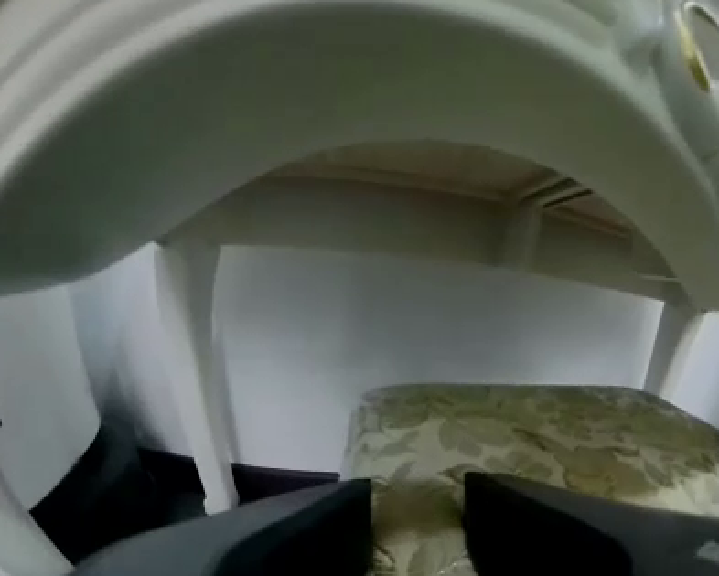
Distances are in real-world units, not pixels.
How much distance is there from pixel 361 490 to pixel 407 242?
29.7 centimetres

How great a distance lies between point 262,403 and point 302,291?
0.752 ft

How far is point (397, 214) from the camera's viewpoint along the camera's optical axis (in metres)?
0.337

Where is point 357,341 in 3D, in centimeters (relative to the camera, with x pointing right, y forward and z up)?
(-0.4, 47.1, -9.0)

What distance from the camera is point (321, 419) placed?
489 mm

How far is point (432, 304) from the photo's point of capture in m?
0.457

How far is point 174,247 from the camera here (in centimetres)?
35.6

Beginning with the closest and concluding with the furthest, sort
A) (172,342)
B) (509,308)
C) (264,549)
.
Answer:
(264,549) < (172,342) < (509,308)

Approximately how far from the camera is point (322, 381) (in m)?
0.481

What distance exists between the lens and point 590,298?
433 mm

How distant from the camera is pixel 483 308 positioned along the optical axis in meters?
0.452

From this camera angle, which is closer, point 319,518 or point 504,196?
point 319,518

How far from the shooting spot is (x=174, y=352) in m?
0.389

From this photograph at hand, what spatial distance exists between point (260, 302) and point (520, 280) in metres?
0.451

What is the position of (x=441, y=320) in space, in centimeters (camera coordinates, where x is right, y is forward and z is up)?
(14.0, 45.9, -5.4)

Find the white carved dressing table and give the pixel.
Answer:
(364, 48)

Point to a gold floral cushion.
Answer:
(588, 430)

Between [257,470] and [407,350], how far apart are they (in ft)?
1.363

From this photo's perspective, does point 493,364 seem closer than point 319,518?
No
